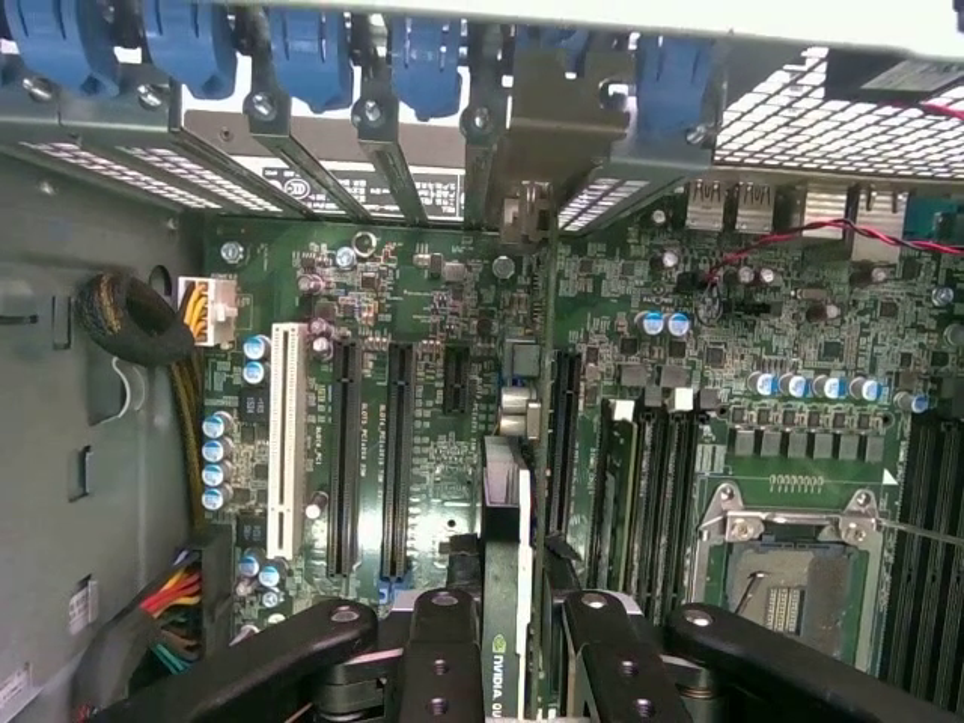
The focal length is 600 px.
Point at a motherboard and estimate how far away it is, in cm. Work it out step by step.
Position in the image: (731, 414)
Edges: (204, 402), (906, 447)
Size in pixels = √((906 - 204)² + (447 - 402)²) = 703 px
Actual size ≈ 27.3 cm
Depth = focal length × actual size / size in pixels = 600 × 27.3 / 703 = 23.3 cm
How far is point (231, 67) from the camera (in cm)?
10.2
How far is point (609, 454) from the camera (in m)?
0.226
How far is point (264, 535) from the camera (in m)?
0.223
